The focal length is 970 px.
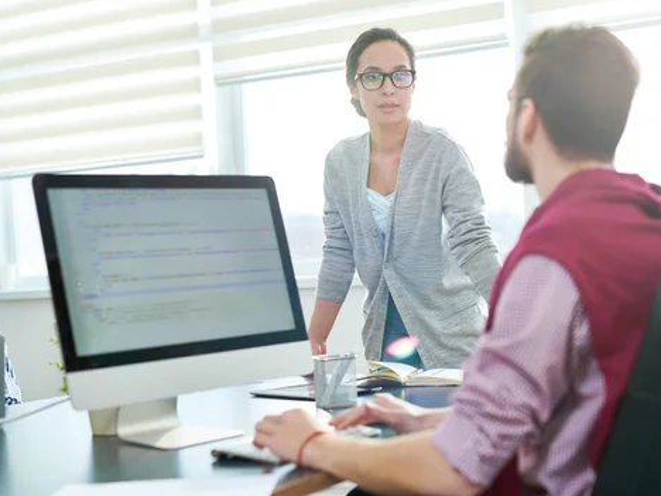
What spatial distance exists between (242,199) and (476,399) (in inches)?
29.0

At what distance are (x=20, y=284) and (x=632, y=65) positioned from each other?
12.4 feet

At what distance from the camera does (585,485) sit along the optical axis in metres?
1.10

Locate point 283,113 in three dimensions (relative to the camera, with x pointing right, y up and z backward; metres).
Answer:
(-0.19, 0.54, -3.94)

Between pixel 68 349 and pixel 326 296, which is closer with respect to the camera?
pixel 68 349

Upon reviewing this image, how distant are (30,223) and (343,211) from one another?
2442 millimetres

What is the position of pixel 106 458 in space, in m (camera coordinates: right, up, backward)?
(-0.33, -0.31, -1.43)

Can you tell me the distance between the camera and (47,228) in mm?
1432

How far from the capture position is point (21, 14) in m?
4.38

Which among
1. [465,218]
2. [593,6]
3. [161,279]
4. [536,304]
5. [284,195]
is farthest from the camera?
[284,195]

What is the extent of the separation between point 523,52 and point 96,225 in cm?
68

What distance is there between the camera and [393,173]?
2.64 metres

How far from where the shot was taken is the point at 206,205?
1.64 metres

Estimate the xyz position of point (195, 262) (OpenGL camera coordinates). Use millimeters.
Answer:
(-218, -23, -1586)

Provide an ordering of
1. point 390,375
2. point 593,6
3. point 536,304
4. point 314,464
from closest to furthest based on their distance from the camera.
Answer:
point 536,304 < point 314,464 < point 390,375 < point 593,6

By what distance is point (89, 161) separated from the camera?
4.20m

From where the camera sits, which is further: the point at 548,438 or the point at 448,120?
the point at 448,120

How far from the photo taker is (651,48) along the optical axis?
129 inches

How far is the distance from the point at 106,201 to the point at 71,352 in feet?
0.82

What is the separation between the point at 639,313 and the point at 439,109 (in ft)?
8.57

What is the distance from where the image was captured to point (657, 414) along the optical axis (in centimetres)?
100

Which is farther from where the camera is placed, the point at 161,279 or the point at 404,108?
the point at 404,108

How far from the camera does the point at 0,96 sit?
14.6ft
